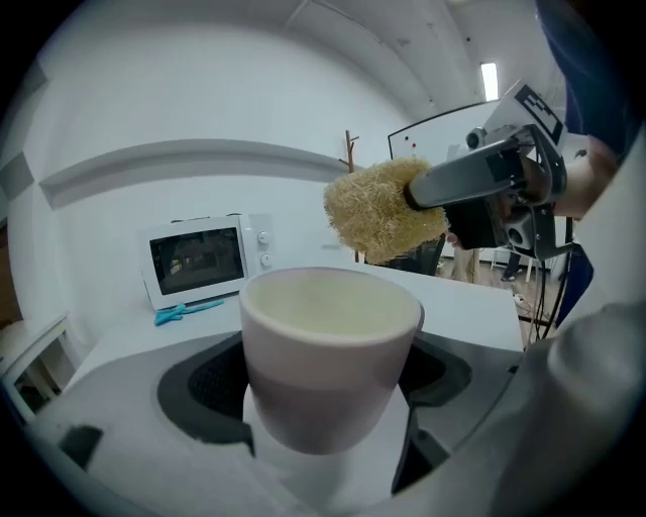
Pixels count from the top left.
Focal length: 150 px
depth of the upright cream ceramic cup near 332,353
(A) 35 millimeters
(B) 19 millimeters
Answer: A
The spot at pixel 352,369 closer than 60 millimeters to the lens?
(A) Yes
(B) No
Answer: A
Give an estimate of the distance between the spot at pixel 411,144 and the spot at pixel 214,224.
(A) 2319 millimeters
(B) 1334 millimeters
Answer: B
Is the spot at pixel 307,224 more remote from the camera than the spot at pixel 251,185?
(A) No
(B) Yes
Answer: B
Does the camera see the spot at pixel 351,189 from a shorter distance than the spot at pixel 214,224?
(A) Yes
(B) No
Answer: A
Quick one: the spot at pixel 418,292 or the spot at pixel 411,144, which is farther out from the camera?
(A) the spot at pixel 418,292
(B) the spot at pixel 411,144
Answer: B
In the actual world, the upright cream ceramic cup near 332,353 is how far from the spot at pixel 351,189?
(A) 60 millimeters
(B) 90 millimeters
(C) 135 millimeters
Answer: B
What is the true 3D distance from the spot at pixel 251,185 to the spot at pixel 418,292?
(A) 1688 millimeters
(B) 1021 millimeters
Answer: B
